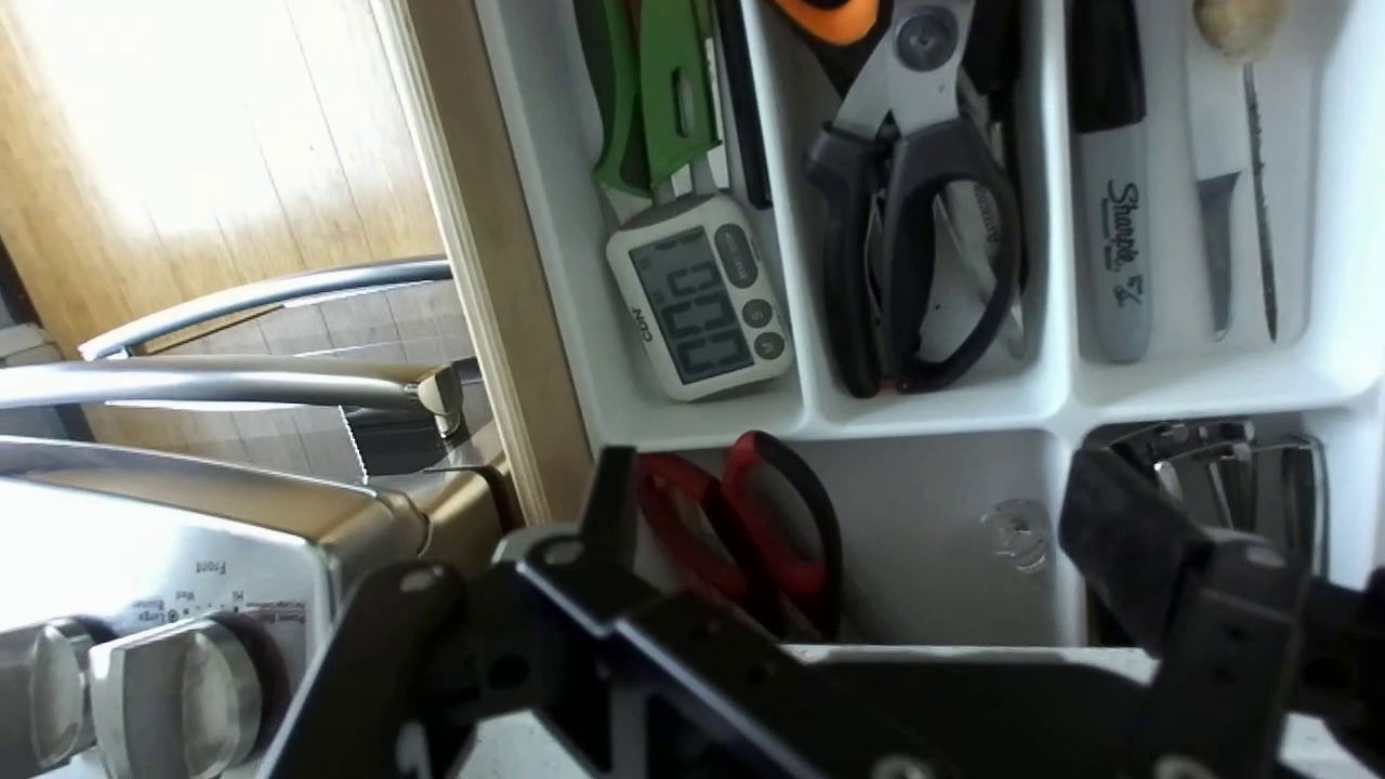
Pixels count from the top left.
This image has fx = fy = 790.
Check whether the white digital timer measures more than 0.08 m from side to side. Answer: No
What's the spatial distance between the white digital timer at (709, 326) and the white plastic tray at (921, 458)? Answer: 0.110 m
